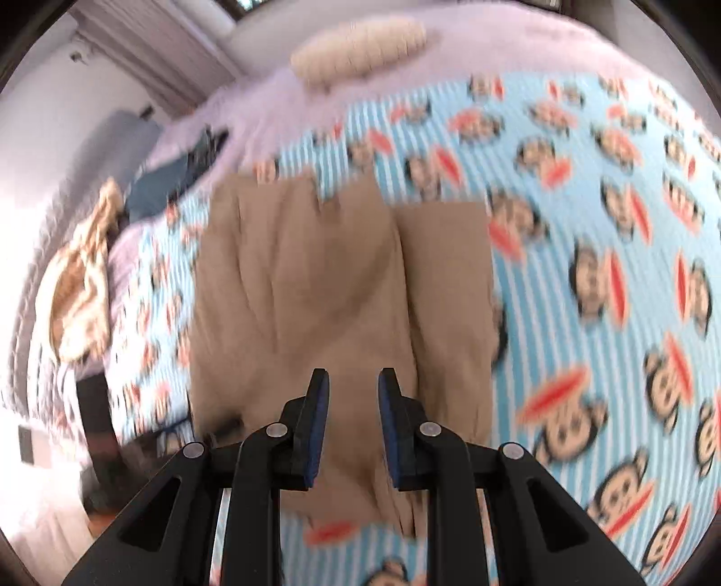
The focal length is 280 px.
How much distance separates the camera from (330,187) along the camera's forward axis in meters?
0.347

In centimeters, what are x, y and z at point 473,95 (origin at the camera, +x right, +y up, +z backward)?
(19.6, 34.2, -31.8)

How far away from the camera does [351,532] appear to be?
0.192 m

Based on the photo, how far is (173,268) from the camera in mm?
498

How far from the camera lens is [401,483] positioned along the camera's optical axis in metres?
0.064

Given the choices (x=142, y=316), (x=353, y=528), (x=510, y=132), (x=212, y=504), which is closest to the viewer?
(x=212, y=504)

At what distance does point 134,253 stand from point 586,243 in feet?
3.384

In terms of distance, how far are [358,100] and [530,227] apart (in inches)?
17.39

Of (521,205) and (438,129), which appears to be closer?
(521,205)

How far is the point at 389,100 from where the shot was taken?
1.316 feet

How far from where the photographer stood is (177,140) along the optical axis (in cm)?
94.7

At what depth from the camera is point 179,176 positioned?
712mm

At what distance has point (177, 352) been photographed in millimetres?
400

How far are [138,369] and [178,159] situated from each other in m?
0.718

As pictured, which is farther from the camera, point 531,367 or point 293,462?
point 531,367

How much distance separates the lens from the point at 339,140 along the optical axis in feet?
1.286

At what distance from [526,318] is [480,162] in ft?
0.622

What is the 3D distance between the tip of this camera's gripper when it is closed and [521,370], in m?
0.137

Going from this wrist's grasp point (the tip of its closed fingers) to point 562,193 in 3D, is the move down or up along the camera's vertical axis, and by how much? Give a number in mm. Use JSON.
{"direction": "up", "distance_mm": 154}

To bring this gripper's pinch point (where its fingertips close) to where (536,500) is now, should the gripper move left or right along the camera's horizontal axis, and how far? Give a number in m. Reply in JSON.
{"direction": "right", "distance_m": 0.048}

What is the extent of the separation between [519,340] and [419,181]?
0.203 m

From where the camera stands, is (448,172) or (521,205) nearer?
(521,205)

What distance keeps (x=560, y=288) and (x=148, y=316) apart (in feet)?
2.265

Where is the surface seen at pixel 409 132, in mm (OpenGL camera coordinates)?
(81, 250, -334)

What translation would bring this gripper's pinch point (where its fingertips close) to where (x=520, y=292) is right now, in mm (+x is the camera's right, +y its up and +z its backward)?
(138, 49, -71)

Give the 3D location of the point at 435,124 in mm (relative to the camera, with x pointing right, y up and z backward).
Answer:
(118, 263, -322)

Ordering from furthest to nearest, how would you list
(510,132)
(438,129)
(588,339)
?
(438,129) → (510,132) → (588,339)
